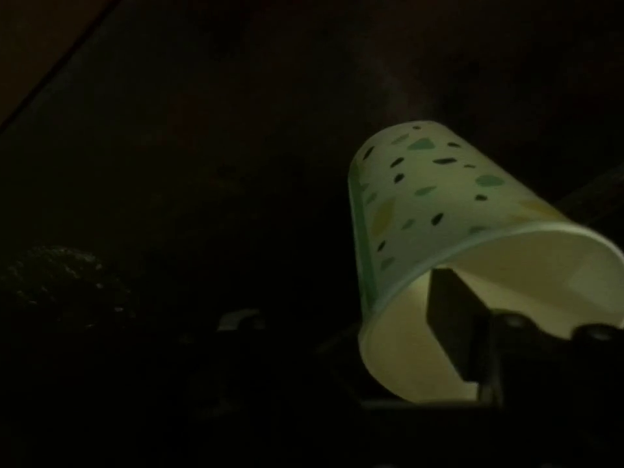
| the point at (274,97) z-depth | 8.6 inches. |
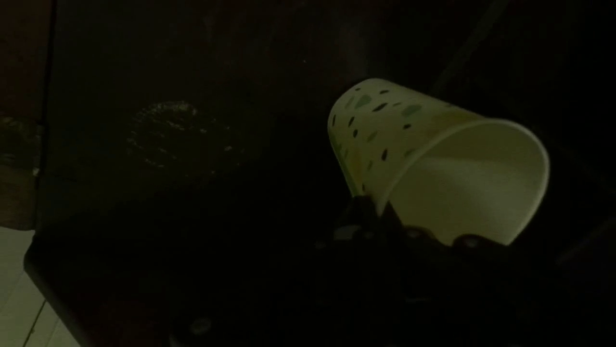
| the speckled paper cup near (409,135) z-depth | 6.0 inches. |
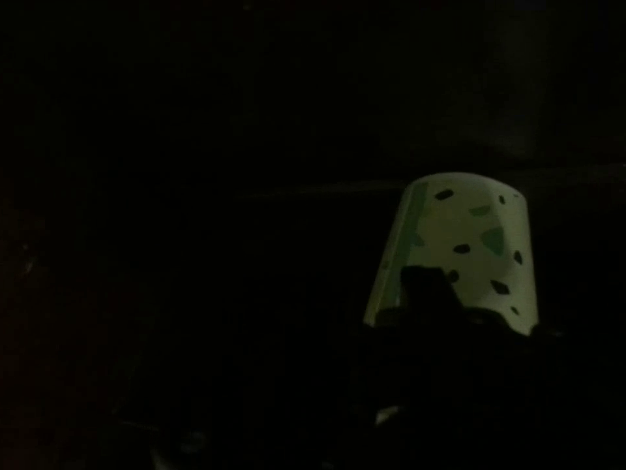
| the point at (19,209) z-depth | 9.0 inches. |
